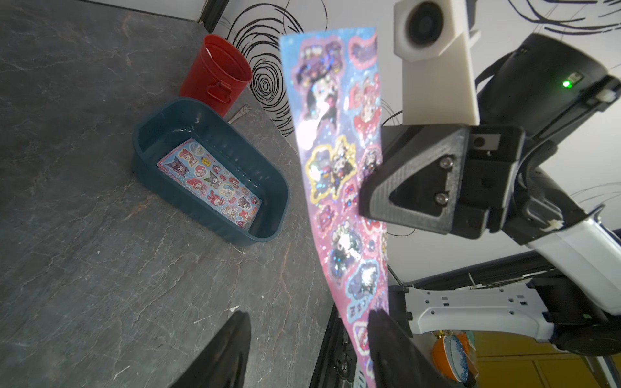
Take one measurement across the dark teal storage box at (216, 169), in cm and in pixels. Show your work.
Real span ≈ 16.9 cm
Edge pixels: (181, 210), (244, 138)
Span in pixels = sqrt((244 - 181)^2 + (210 - 138)^2) = 96 px
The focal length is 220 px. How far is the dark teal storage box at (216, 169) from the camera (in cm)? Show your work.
Distance from the camera = focal length * real span / span in pixels = 220 * 16.9 / 96 = 38.7 cm
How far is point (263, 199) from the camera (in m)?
0.46
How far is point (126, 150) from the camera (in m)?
0.32
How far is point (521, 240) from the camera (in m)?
0.22
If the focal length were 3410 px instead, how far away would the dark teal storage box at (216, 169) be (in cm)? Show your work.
Distance from the camera = focal length * real span / span in pixels = 3410 * 16.9 / 96 = 600.3 cm
